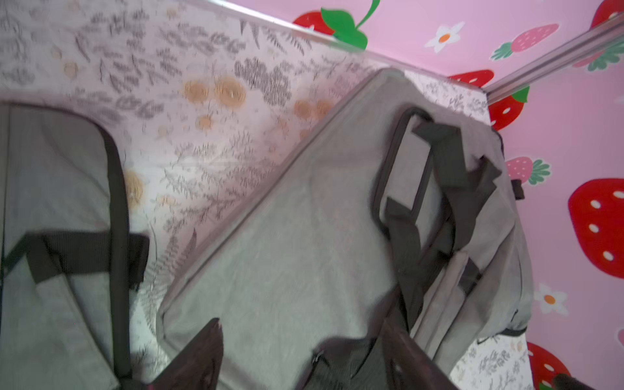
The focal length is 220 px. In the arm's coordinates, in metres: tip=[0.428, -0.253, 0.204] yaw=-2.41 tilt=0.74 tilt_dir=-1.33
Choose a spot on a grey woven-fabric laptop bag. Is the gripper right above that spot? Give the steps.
Grey woven-fabric laptop bag: pixel (378, 232)
Spot straight below the gripper: (256, 275)
Gap right in the image ≈ 0.139 m
Gap up in the image ≈ 0.038 m
Image right, in the arm's axes = (cos(yaw), sin(yaw)) = (cos(-2.41), sin(-2.41)) = (-0.744, -0.668)
Image up, in the arm's axes = (-sin(yaw), cos(yaw)) = (0.668, -0.744)
Move = gap right × image right + gap up × image up = 0.139 × (-0.744, -0.668) + 0.038 × (0.668, -0.744) = (-0.078, -0.121) m
Goal = tip + move = (0.428, -0.253) + (-0.078, -0.121) = (0.350, -0.374) m
Length of the move = √((-0.078)² + (-0.121)²) = 0.144 m
Lined up (within 0.02 m)? 0.144 ≥ 0.02, so no
